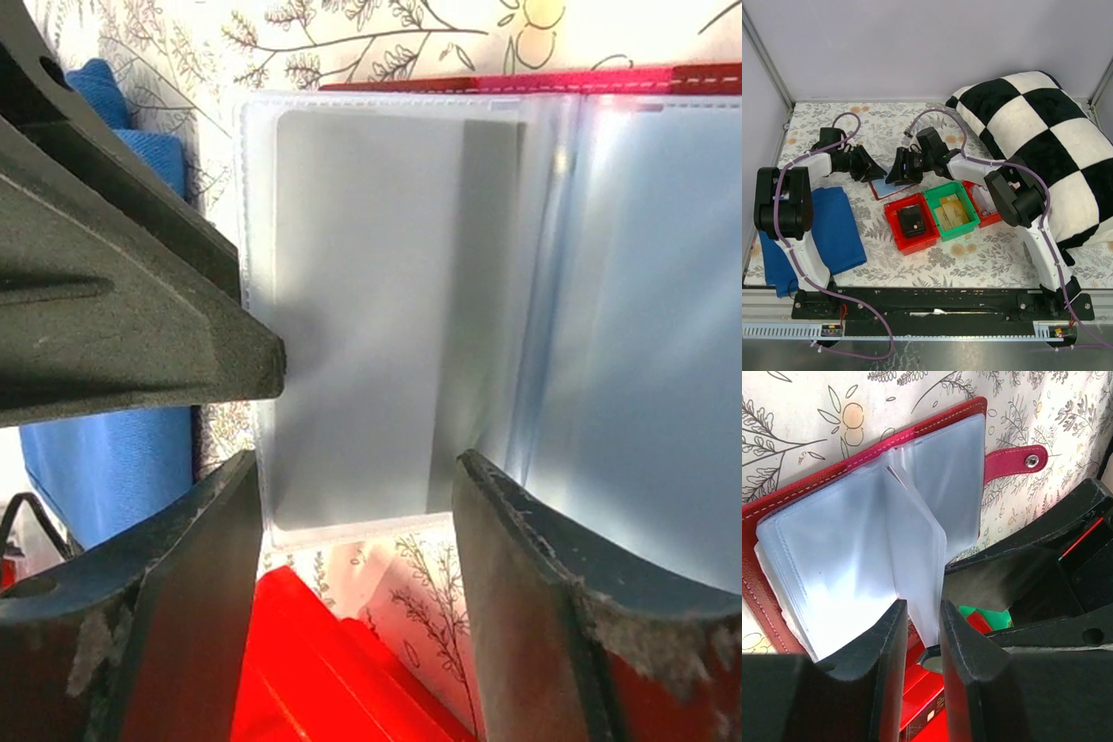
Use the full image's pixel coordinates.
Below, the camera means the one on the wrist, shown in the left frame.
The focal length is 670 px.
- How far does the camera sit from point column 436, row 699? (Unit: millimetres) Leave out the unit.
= 199
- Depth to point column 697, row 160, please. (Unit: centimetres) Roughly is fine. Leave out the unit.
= 12
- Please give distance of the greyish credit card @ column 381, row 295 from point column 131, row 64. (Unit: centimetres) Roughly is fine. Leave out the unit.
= 23
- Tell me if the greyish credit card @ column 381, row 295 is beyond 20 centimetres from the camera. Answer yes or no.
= no
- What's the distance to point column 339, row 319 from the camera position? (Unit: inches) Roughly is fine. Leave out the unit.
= 5
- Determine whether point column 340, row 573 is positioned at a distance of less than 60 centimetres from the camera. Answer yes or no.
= yes
